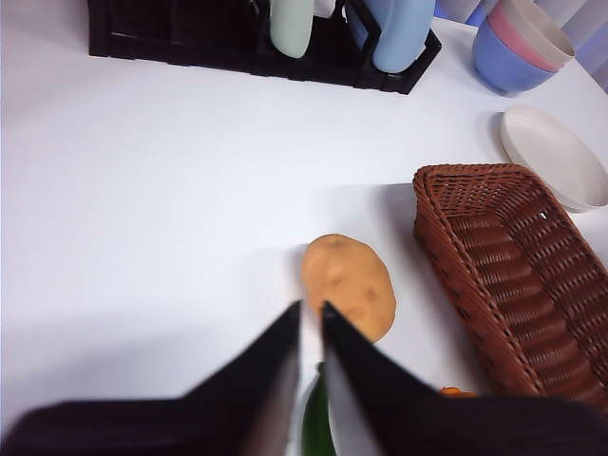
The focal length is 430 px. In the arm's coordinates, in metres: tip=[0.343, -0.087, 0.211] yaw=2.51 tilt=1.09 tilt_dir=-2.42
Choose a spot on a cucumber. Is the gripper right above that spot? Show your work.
Cucumber: pixel (316, 422)
Spot straight below the gripper: (311, 315)
Error right in the picture ≈ 0.072 m
Error up in the picture ≈ 0.022 m (as if seen from straight overhead; perspective puts the point's pixel below the landing spot)
Picture right, in the arm's axes = (cos(yaw), sin(yaw)) = (cos(2.51), sin(2.51)) = (-0.807, 0.590)
Picture up, in the arm's axes = (-sin(yaw), cos(yaw)) = (-0.590, -0.807)
Move = error right × picture right + error up × picture up = 0.072 × (-0.807, 0.590) + 0.022 × (-0.590, -0.807) = (-0.071, 0.025) m
Target = tip + move = (0.343, -0.087) + (-0.071, 0.025) = (0.272, -0.062) m
Length of the move = √((-0.071)² + 0.025²) = 0.075 m
Lined up (within 0.02 m)? 0.075 ≥ 0.02, so no
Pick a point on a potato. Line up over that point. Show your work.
Potato: pixel (349, 285)
Spot straight below the gripper: (311, 315)
Error right in the picture ≈ 0.080 m
Error up in the picture ≈ 0.103 m
Picture right, in the arm's axes = (cos(yaw), sin(yaw)) = (cos(2.51), sin(2.51)) = (-0.807, 0.590)
Picture up, in the arm's axes = (-sin(yaw), cos(yaw)) = (-0.590, -0.807)
Move = error right × picture right + error up × picture up = 0.080 × (-0.807, 0.590) + 0.103 × (-0.590, -0.807) = (-0.125, -0.036) m
Target = tip + move = (0.343, -0.087) + (-0.125, -0.036) = (0.218, -0.123) m
Length of the move = √((-0.125)² + (-0.036)²) = 0.130 m
Already lined up (within 0.02 m)? 0.130 ≥ 0.02, so no
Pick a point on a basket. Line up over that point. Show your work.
Basket: pixel (518, 275)
Spot straight below the gripper: (311, 315)
Error right in the picture ≈ 0.289 m
Error up in the picture ≈ 0.181 m
Picture right, in the arm's axes = (cos(yaw), sin(yaw)) = (cos(2.51), sin(2.51)) = (-0.807, 0.590)
Picture up, in the arm's axes = (-sin(yaw), cos(yaw)) = (-0.590, -0.807)
Move = error right × picture right + error up × picture up = 0.289 × (-0.807, 0.590) + 0.181 × (-0.590, -0.807) = (-0.340, 0.024) m
Target = tip + move = (0.343, -0.087) + (-0.340, 0.024) = (0.003, -0.063) m
Length of the move = √((-0.340)² + 0.024²) = 0.341 m
Already lined up (within 0.02 m)? 0.341 ≥ 0.02, so no
